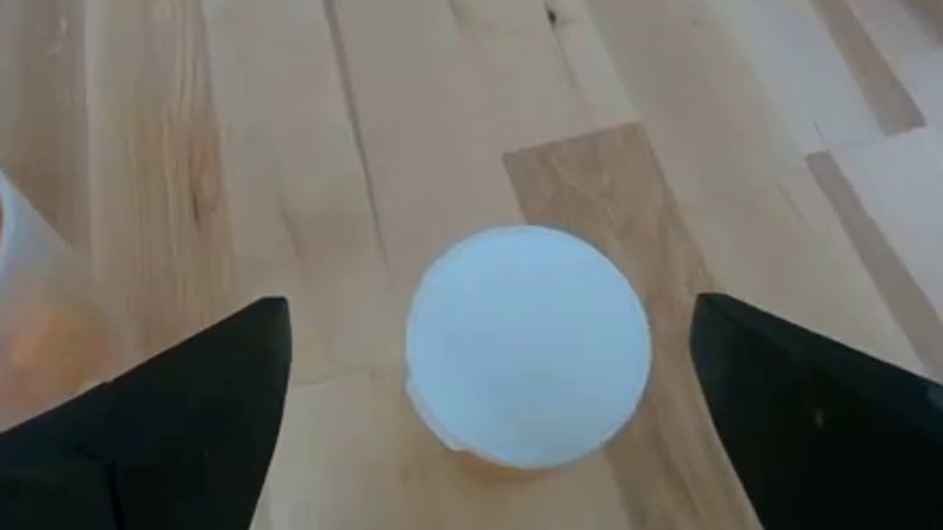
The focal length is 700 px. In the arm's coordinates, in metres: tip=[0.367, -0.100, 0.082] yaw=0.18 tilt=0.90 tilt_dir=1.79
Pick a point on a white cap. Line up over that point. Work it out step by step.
White cap: at (527, 342)
Where the gripper would land: (496, 366)
Gap right in the picture ≈ 0.006 m
Gap up in the picture ≈ 0.005 m
Picture right, in the arm's axes = (cos(yaw), sin(yaw)) = (cos(0.18), sin(0.18)) = (0.984, 0.179)
Picture up, in the arm's axes = (-sin(yaw), cos(yaw)) = (-0.179, 0.984)
Move = gap right × picture right + gap up × picture up = 0.006 × (0.984, 0.179) + 0.005 × (-0.179, 0.984) = (0.005, 0.006) m
Target = tip + move = (0.367, -0.100) + (0.005, 0.006) = (0.372, -0.094) m
Length of the move = √(0.005² + 0.006²) = 0.008 m
Already lined up (within 0.02 m)? 0.008 < 0.02, so yes
